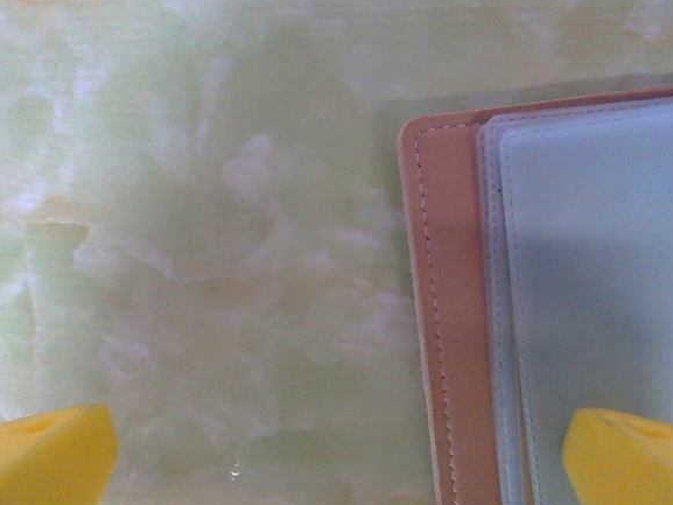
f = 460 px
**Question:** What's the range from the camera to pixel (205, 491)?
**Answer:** ~106mm

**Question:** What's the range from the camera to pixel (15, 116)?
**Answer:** ~108mm

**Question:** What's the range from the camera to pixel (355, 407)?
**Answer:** ~103mm

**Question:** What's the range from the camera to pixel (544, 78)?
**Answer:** ~100mm

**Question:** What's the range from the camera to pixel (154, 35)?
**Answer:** ~106mm

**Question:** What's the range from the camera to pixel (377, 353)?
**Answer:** ~103mm

